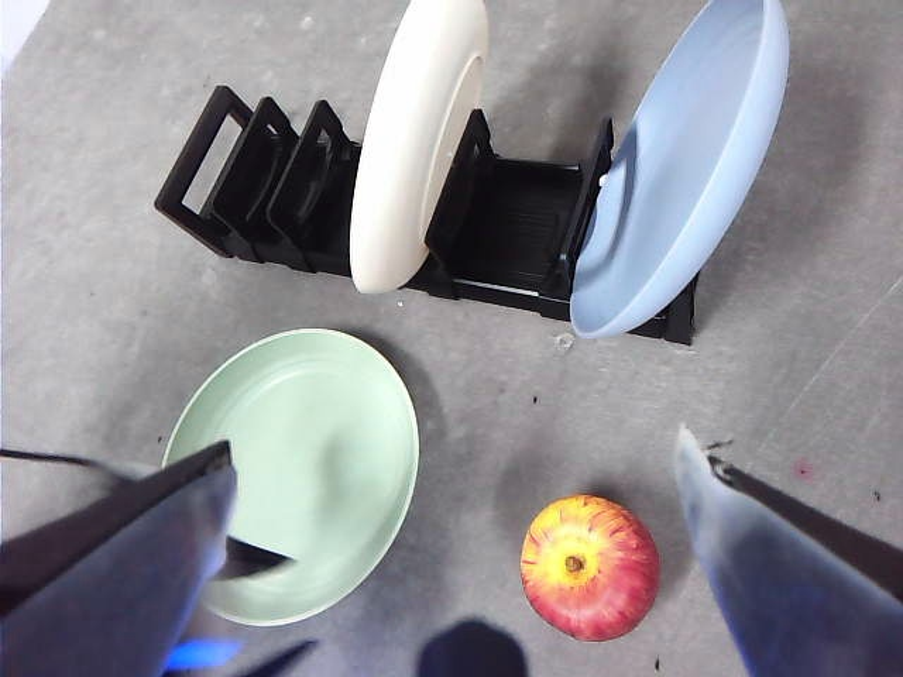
> Let me know the depth of the plate rack seen at (508,224). Use cm. Tell me briefly.
Measured from the camera, the plate rack seen at (508,224) is 46.8 centimeters away.
> To center the gripper on the plate rack seen at (508,224), go left or right? Tell me briefly.
With the gripper as reference, the plate rack seen at (508,224) sits to the right.
